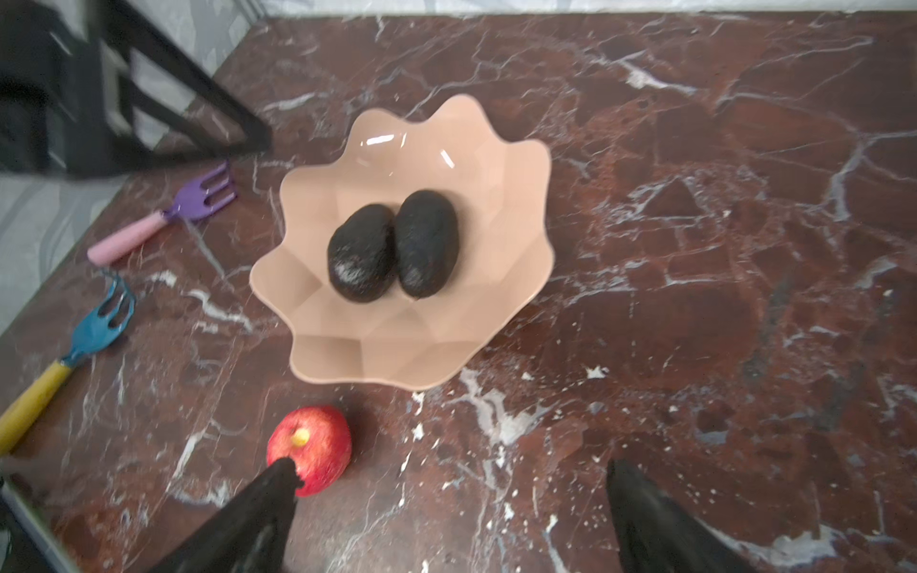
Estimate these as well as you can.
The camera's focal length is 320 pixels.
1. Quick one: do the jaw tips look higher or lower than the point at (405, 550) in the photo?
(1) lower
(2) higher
2
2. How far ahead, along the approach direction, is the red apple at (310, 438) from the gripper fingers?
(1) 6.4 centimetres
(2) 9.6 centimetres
2
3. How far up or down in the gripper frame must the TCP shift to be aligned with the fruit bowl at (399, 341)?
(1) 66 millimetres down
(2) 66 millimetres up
1
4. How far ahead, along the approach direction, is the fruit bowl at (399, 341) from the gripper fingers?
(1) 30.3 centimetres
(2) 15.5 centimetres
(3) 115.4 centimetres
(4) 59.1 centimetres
2
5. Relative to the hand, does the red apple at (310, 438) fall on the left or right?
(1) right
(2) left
2
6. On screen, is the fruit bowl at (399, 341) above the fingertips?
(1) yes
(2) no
1
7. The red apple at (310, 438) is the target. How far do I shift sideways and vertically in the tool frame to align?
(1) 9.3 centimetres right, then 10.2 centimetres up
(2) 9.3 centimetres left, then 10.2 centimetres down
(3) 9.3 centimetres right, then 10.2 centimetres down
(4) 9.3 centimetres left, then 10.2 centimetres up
2
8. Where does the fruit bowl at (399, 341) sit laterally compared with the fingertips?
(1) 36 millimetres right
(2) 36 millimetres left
2
